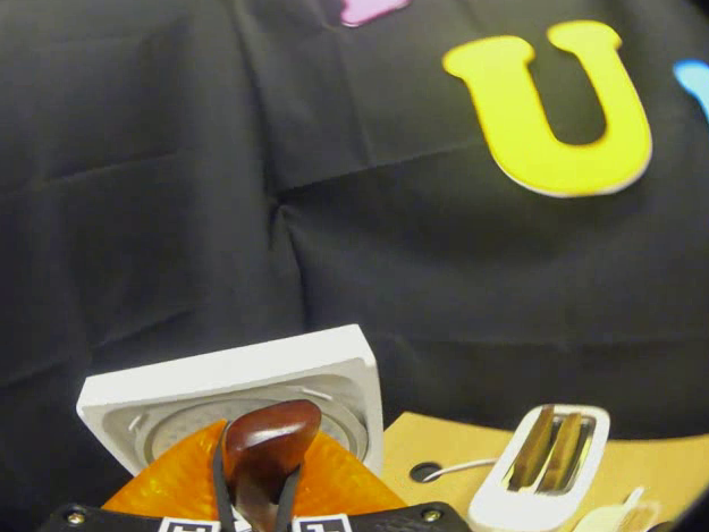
**Camera distance of the spot at pixel [271, 496]?**
94 mm.

**Depth of the spot at pixel [355, 489] from the viewer?**
I'd estimate 91 mm.

**What distance separates the spot at pixel [56, 70] from the camera?**
It's about 532 mm away.

**How far away from the viewer does the spot at pixel [270, 129] sit?**
I'd say 746 mm.

**Give me the depth of the spot at pixel [96, 253].**
Looks like 701 mm.

**depth of the spot at pixel [201, 74]**
724 mm from the camera.

**I'd like the distance from the camera to the spot at pixel [464, 430].**
658 mm.

